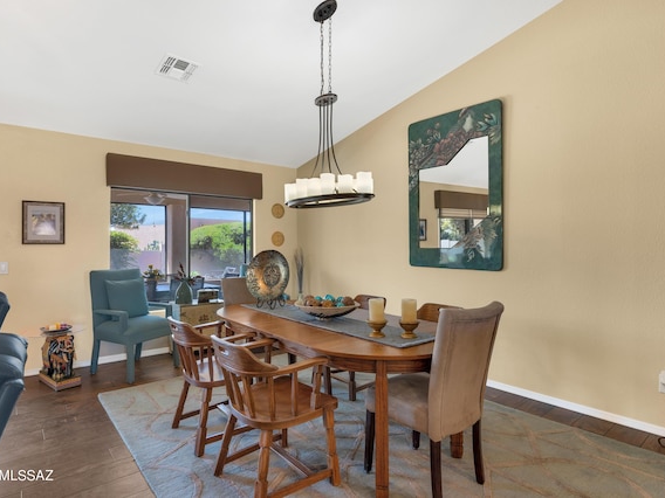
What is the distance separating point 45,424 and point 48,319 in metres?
1.46

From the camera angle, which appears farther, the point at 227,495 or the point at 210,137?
the point at 210,137

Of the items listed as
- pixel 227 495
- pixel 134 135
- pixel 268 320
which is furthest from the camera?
pixel 134 135

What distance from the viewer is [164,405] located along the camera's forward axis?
3.09 m

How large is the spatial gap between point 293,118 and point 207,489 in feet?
11.8

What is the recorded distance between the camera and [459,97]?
3.74m

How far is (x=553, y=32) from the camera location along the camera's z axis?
10.3ft

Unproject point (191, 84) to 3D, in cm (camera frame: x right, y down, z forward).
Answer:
(-126, -147, 350)

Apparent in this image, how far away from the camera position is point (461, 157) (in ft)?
12.1

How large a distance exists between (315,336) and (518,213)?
2146 millimetres

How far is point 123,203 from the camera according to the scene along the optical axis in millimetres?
4541

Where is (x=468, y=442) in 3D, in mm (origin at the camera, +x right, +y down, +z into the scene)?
(886, 1260, 2580)

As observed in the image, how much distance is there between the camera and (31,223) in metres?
3.75

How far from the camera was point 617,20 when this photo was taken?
2.83 metres

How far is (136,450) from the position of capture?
240 cm

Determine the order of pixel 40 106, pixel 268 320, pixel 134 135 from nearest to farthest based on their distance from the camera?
pixel 268 320
pixel 40 106
pixel 134 135

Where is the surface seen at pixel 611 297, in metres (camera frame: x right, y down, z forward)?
(2.01, 0.35, 2.88)

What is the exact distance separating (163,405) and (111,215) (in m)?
2.37

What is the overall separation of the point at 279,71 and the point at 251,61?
29 cm

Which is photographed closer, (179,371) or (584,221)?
(584,221)

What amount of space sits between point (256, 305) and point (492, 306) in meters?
1.97

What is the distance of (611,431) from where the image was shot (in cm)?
271

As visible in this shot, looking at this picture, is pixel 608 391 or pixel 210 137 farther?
pixel 210 137
